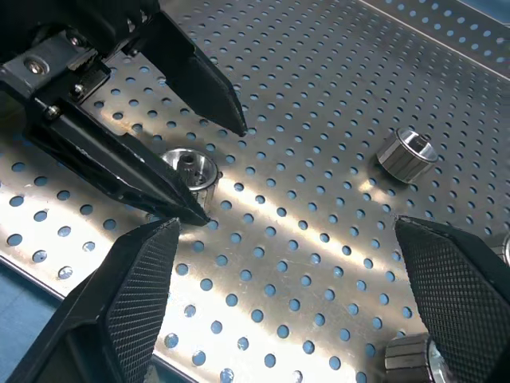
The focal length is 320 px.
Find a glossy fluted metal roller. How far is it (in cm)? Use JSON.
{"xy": [406, 155], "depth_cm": 21.9}
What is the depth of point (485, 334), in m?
0.063
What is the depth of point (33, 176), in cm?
17.3
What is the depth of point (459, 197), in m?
0.256
